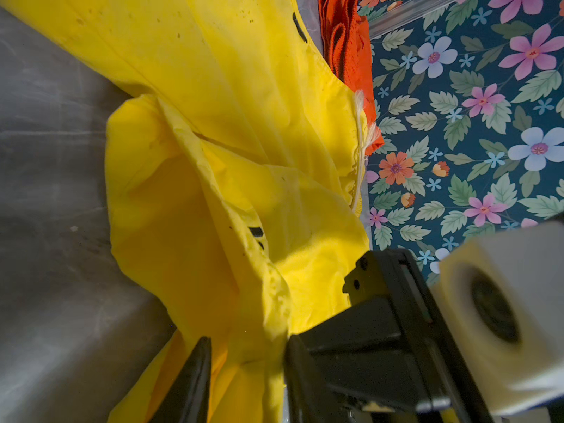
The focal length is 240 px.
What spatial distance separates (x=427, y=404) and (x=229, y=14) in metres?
0.30

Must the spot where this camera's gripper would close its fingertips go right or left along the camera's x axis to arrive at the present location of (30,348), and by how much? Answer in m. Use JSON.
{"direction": "left", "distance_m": 0.100}

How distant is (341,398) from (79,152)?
0.18 metres

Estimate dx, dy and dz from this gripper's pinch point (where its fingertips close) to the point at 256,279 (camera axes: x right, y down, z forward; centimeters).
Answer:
(0.3, -2.6, 0.0)

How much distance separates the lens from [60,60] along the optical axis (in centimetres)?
10.8

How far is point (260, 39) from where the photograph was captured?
0.867 feet

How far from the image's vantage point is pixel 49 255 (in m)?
0.10

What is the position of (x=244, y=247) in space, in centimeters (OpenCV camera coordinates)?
(-1.6, 1.4, 9.6)

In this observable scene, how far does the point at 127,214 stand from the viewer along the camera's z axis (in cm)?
11.9

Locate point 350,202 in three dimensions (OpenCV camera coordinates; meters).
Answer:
(0.121, -0.014, 0.452)

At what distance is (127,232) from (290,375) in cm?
10.5

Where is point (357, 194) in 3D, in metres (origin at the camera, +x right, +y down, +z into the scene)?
(0.132, -0.029, 0.451)

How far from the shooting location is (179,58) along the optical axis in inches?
5.27

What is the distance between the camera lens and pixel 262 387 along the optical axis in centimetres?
8.6

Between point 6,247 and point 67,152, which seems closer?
point 6,247

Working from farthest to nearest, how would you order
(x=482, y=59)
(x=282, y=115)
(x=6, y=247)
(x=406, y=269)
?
(x=482, y=59)
(x=282, y=115)
(x=406, y=269)
(x=6, y=247)

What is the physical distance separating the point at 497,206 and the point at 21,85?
2.759 feet

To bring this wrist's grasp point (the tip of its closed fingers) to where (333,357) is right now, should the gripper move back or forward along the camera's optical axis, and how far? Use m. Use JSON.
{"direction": "forward", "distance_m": 0.023}

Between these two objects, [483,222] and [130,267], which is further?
[483,222]

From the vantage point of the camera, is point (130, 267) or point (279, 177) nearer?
point (130, 267)

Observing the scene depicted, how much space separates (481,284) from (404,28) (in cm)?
82.3

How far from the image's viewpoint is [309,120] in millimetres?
351

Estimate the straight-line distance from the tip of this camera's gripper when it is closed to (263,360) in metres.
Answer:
0.009

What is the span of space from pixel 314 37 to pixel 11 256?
476 mm

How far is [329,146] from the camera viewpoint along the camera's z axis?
0.41 meters

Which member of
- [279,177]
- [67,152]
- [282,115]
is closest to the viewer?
[67,152]

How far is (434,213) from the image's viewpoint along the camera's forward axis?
2.324ft
